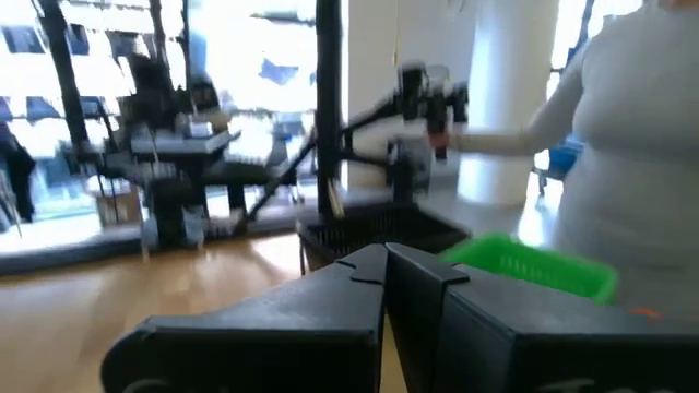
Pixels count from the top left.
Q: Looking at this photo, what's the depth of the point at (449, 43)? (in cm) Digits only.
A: 244.6
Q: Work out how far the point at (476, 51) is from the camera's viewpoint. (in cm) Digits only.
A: 237.6
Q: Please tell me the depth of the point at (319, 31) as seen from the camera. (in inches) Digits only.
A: 28.0
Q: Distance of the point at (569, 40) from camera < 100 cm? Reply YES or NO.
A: NO
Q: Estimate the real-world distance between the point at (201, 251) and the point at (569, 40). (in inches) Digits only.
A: 111.8
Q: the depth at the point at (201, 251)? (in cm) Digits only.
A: 77.1
